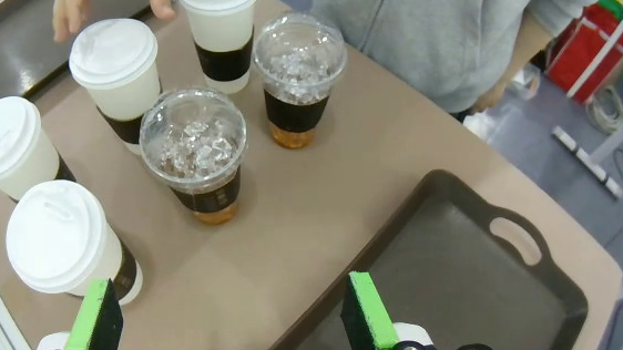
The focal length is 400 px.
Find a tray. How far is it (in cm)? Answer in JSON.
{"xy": [447, 276], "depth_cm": 41.9}
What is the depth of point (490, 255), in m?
0.431
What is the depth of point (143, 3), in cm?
62.5
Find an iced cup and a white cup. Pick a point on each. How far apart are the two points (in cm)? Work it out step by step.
Iced cup: at (193, 132), depth ≈ 30.4 cm
White cup: at (63, 246), depth ≈ 26.1 cm
Gap across the image ≈ 12.4 cm
Depth gap = 30.4 - 26.1 = 4.3 cm
Distance = √(gap across the image² + depth gap²) = √(12.4² + 4.3²) = 13.1 cm
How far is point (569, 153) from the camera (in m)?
1.565
